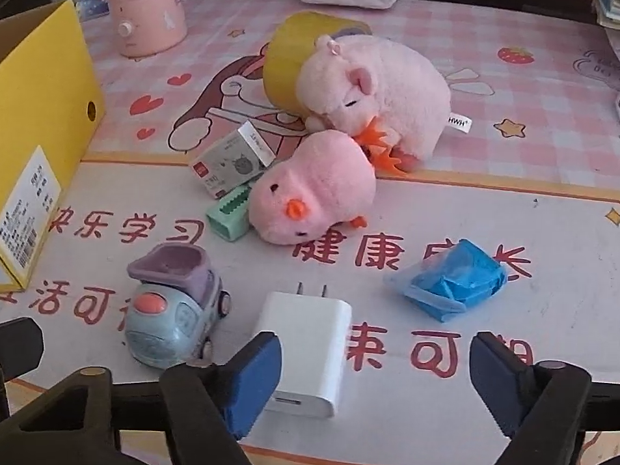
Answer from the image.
1. Suppose the camera faces due south. Is the blue packet near (x=459, y=277) on the west or east side of the charger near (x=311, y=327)?
[A] east [B] west
B
2. To crop away whatever lies beyond the blue packet near (x=459, y=277), on the side opposite the charger, which edge of the image would you trim, left or right?
[A] left [B] right
B
3. Using screen coordinates where y increases downward, is the dy needed to move a cursor from the charger to the teal plastic clip negative or positive?
[A] negative [B] positive
A
